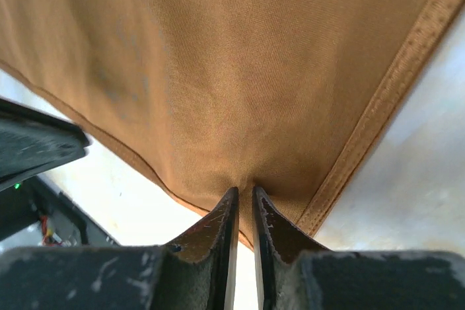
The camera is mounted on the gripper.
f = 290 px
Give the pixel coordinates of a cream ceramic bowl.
Not in view
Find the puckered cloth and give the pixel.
(245, 184)
